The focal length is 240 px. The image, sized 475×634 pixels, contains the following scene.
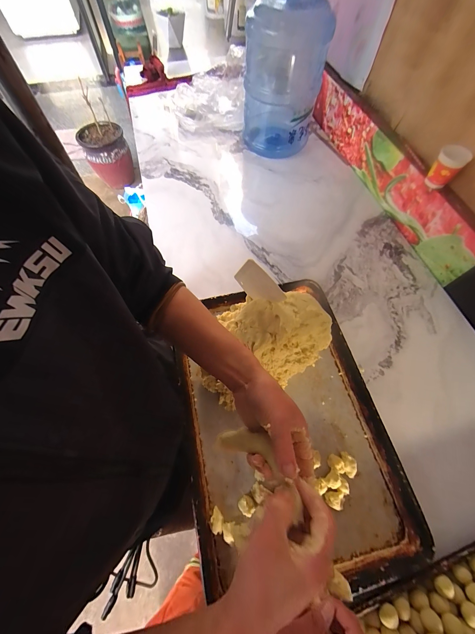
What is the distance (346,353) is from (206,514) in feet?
1.50

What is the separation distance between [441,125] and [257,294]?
784mm

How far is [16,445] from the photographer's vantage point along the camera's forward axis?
138 mm

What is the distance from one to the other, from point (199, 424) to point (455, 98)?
105.8 cm

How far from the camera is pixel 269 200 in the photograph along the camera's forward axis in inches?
35.06

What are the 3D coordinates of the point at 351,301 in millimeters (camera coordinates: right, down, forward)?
(327, -44, 689)

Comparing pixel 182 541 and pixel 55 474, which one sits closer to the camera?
pixel 55 474

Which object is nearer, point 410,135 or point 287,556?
point 287,556

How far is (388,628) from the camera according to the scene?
0.38m

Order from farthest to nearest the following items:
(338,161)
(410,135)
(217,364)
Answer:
(338,161) > (410,135) > (217,364)

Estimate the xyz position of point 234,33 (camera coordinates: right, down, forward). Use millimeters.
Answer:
(-20, -1724, 1464)

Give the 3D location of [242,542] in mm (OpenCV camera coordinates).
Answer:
(5, 231, 247)

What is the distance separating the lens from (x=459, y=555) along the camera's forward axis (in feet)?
1.41

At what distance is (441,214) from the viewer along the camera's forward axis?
67.7 cm

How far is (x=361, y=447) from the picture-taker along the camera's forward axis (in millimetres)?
529

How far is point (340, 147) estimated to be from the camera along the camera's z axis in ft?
3.26

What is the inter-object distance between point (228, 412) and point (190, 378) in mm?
122

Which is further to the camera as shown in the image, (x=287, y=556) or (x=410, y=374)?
(x=410, y=374)

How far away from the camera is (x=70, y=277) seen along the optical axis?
183 millimetres

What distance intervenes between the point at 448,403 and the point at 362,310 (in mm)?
289

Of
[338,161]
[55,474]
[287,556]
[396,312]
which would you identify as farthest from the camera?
[338,161]

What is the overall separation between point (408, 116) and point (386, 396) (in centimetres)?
86.2

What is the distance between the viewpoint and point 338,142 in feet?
3.28
